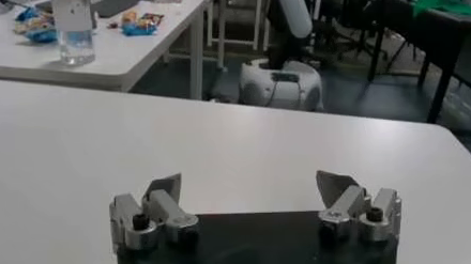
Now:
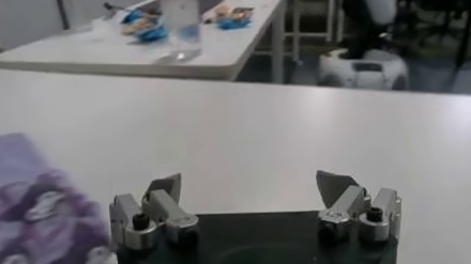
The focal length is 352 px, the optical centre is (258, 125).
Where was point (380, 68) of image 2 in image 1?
[297, 80]
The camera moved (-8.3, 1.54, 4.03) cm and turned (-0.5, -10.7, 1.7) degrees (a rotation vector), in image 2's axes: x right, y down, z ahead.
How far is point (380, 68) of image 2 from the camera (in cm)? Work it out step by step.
Match in image 1: (297, 80)
Lens distortion: small
Corrected for the turn = (297, 80) rotated by (0.5, 10.7, -1.7) degrees = (364, 73)
Shift in x = 364 - 380 = -16 px
Pixels from centre = 364 - 258 = 106 px
Depth = (focal length * move right - pixels from centre * move ahead) / shift = (352 * (-8.3) - 106 * 4.03) / (-16) = (-2921.6 - 427.18) / (-16) = -3348.78 / (-16) = 209.3 cm
